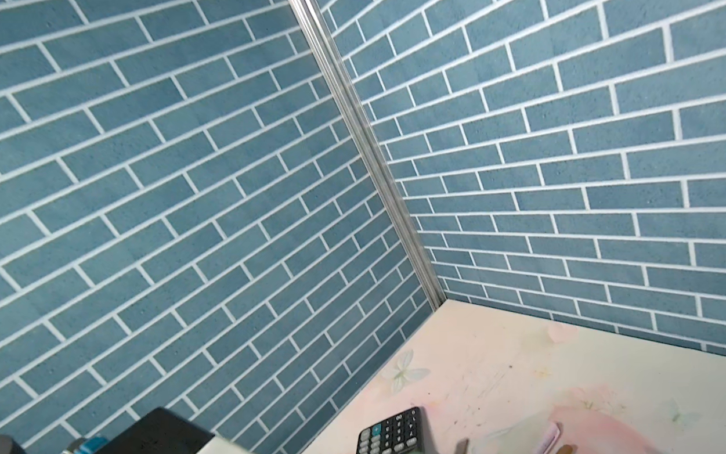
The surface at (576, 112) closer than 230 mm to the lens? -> no
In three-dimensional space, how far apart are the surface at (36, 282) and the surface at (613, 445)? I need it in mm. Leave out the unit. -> 798
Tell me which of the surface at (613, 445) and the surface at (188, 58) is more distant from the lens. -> surface at (188, 58)
